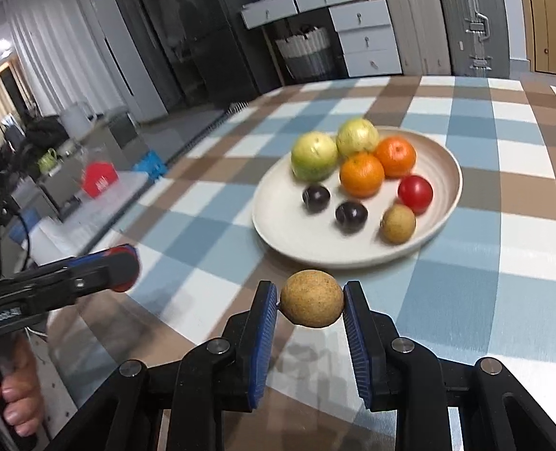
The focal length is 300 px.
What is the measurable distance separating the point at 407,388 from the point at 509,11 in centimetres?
276.3

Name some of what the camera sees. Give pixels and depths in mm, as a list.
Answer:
- small round brown fruit (311, 298): 122 mm
- round table (536, 232): 188 mm
- plate (280, 218): 313 mm

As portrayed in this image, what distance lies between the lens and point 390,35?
1562 mm

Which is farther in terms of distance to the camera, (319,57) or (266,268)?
(319,57)

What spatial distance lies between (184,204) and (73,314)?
0.244 meters

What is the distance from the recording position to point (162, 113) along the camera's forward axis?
377.1cm

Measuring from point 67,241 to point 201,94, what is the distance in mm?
2879

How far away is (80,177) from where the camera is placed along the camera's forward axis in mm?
982

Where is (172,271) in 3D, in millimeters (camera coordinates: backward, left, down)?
(-328, 124, 54)

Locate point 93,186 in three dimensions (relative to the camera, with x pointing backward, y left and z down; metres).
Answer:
(-0.958, 0.704, -0.141)

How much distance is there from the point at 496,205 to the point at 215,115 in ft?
9.800

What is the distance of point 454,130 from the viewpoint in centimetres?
33.7

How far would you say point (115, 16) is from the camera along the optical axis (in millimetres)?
2777

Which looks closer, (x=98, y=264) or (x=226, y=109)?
(x=98, y=264)

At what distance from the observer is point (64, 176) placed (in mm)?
1182

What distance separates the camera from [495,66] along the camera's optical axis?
1.237 meters

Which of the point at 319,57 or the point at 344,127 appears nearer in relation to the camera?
the point at 344,127

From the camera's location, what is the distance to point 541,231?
0.185m
